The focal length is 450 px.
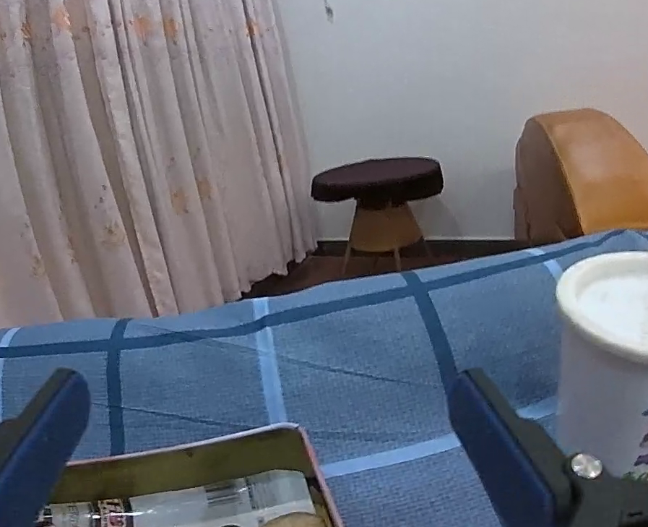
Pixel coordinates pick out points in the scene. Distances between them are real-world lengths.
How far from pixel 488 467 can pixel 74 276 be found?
137.8 centimetres

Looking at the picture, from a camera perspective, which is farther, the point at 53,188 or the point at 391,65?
the point at 391,65

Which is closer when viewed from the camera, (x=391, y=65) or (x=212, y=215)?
(x=212, y=215)

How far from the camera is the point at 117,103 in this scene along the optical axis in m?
1.287

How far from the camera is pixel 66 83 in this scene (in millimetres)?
1078

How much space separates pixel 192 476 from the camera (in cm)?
20.0

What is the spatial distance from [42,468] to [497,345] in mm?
247

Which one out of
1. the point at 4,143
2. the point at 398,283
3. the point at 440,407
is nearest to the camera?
the point at 440,407

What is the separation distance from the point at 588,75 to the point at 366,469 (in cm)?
237.8

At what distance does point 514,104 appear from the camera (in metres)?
2.072

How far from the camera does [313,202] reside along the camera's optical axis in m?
2.590

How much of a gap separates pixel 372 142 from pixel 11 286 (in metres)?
1.965

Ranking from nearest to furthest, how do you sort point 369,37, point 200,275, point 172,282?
1. point 172,282
2. point 200,275
3. point 369,37

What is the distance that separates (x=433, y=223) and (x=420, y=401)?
2.340m

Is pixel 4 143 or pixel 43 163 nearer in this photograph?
pixel 4 143

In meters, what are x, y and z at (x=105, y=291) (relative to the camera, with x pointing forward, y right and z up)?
(1.328, -0.711, -0.098)

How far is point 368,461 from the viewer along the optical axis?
22.6cm

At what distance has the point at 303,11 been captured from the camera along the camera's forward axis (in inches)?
87.19

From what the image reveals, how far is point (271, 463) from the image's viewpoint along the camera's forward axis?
8.21 inches

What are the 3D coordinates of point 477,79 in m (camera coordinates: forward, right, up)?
(2.087, 0.829, 0.946)

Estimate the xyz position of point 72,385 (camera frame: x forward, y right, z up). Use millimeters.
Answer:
(93, -61, -31)

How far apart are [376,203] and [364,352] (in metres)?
1.777

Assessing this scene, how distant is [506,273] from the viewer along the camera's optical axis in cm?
28.8
